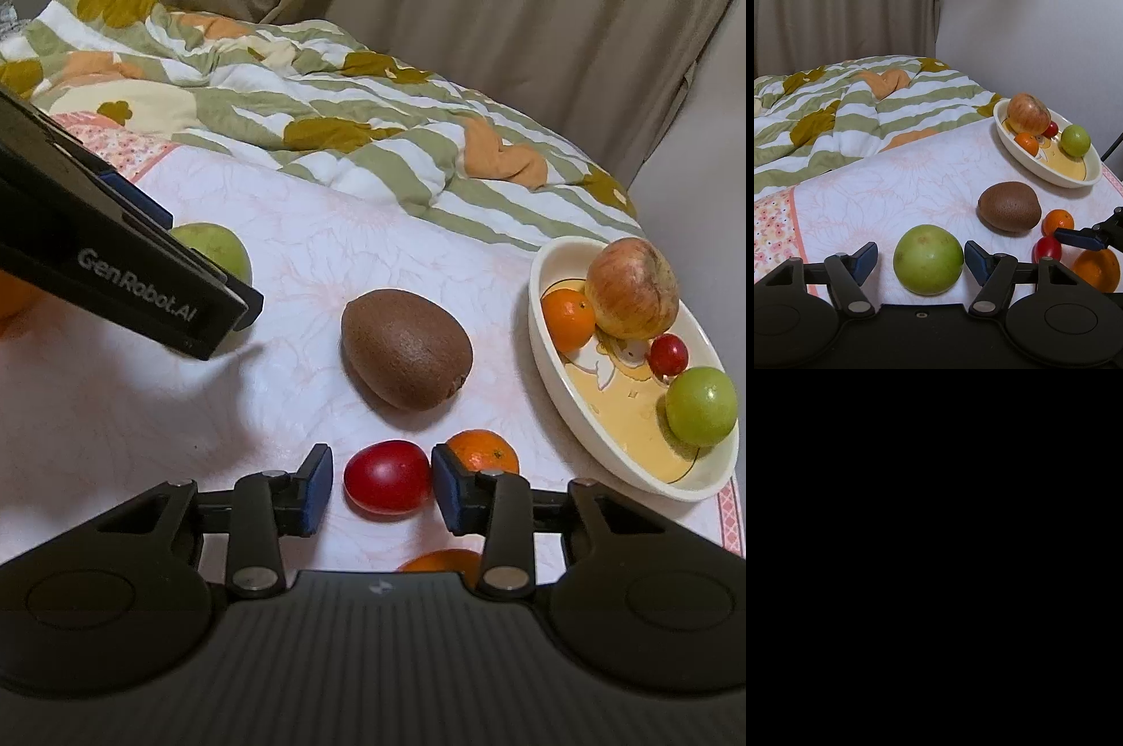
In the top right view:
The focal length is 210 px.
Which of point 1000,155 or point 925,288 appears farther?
point 1000,155

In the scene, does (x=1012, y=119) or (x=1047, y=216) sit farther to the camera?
(x=1012, y=119)

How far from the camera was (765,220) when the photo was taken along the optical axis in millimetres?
163

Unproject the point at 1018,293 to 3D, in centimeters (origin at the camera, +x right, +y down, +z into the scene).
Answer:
(7.2, 9.4, 15.9)

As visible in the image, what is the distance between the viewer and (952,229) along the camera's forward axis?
197 millimetres

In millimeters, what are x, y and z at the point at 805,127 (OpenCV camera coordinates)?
(-378, -172, 509)

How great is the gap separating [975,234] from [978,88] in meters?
0.775

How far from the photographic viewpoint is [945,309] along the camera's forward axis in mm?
60

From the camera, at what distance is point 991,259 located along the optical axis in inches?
4.24

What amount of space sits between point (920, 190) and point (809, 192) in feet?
0.397

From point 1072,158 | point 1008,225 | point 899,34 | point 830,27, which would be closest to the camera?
point 1008,225

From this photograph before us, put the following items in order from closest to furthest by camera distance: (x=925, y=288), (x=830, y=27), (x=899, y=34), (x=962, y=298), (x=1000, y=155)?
(x=925, y=288)
(x=962, y=298)
(x=1000, y=155)
(x=830, y=27)
(x=899, y=34)

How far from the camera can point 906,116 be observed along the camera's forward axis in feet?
2.129

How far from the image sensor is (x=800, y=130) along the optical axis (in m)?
0.503

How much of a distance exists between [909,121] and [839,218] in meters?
0.491

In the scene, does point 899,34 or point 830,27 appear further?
point 899,34

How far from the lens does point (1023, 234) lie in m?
0.206

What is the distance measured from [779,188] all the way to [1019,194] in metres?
0.468

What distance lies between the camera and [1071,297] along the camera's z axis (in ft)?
0.190

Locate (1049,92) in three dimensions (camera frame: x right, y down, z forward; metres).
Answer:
(0.472, -0.390, 0.746)

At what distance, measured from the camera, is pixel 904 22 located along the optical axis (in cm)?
104.5

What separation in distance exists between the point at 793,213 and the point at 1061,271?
224 mm

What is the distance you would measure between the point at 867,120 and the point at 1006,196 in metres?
0.474
